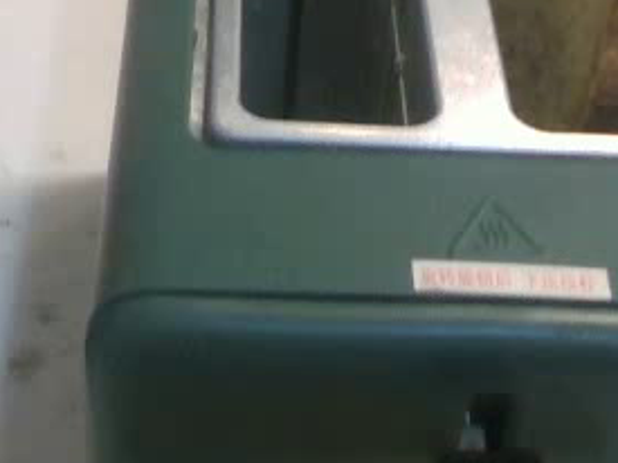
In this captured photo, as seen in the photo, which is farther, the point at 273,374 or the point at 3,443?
the point at 3,443

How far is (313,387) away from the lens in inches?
7.95

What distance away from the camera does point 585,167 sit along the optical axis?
22.5cm

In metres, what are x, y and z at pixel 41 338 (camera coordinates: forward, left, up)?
(0.398, 0.079, -0.032)

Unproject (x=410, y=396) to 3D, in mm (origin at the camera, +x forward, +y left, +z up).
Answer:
(204, -15, -25)

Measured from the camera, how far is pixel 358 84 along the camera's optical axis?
351 millimetres

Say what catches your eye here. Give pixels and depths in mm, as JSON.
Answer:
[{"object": "dark green two-slot toaster", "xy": [493, 327], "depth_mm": 199}]

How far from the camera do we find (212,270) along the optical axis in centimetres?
20.1

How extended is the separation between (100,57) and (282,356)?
0.324 m

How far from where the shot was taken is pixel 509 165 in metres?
0.224

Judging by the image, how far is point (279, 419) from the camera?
0.206m

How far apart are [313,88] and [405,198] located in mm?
163

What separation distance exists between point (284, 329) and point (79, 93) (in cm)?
30.7

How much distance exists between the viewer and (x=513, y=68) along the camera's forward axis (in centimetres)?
29.8

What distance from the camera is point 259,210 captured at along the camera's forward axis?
0.693 ft

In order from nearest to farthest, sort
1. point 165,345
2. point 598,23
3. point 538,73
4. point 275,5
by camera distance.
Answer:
point 165,345 → point 598,23 → point 538,73 → point 275,5

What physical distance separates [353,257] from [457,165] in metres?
0.029

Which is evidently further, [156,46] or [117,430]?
[156,46]
